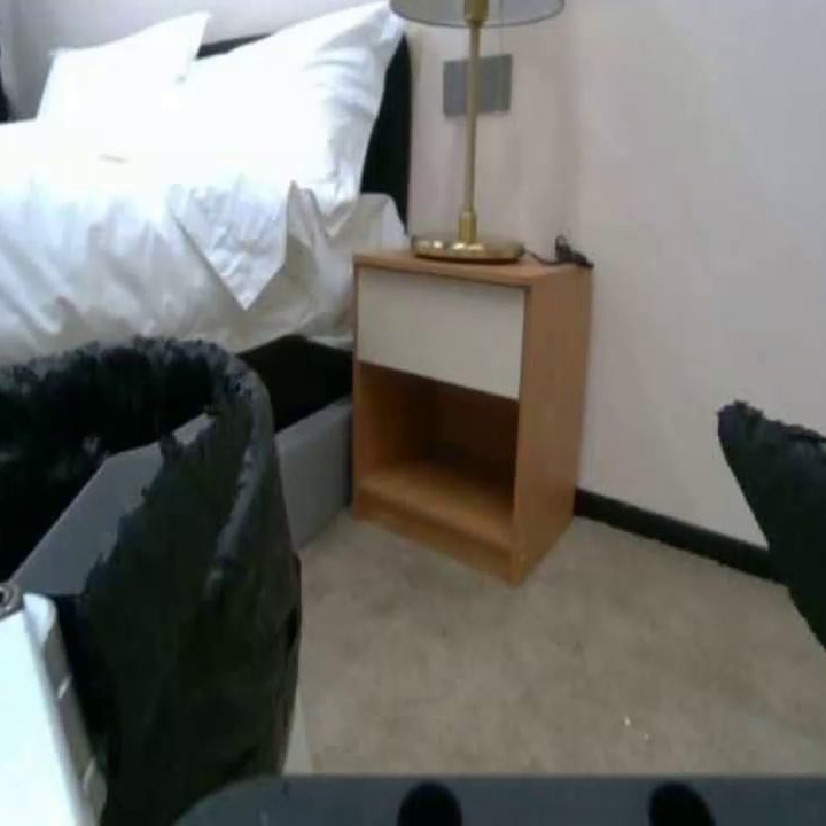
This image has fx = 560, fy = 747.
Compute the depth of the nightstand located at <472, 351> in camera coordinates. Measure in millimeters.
That's 1015 mm.
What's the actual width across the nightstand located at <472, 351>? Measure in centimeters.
49 cm
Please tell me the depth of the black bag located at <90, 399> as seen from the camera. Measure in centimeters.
It's 38 cm away.
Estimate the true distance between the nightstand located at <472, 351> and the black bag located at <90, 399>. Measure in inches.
About 28 in.
